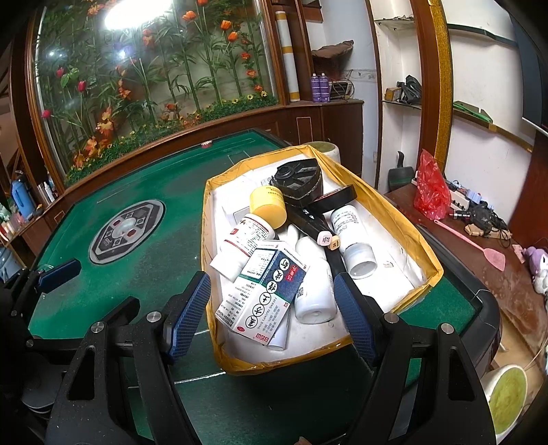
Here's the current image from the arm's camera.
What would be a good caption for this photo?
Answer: A white bin of assorted bottles and packages sits on a green table beneath a robot gripper.
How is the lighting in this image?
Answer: The scene is brightly lit, with a strong glare near the top of the floral panel.
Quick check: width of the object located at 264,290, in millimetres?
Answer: 45
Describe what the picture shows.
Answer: Dark gripper parts reach in from the bottom and left edges toward a white, yellow-rimmed bin of bottles, containers and a printed package on a green table, with a floral panel behind and cluttered shelves and a red plastic bag to the right.
